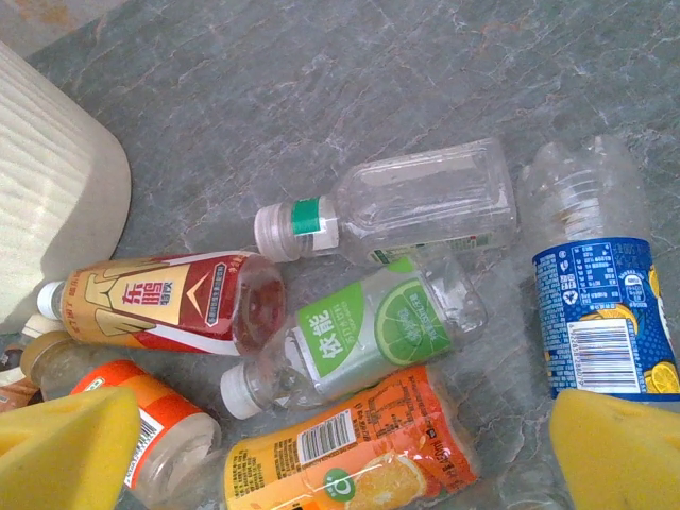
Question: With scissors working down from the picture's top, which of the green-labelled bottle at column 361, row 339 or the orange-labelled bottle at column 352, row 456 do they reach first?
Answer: The green-labelled bottle

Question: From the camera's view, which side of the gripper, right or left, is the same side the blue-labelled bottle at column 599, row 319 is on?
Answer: Right

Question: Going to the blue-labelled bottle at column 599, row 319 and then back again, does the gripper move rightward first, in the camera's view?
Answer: Yes

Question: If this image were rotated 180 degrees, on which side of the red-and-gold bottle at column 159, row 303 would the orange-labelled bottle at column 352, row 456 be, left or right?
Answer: Left

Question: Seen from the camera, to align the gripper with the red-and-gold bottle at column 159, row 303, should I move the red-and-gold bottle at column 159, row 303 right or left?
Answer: Right

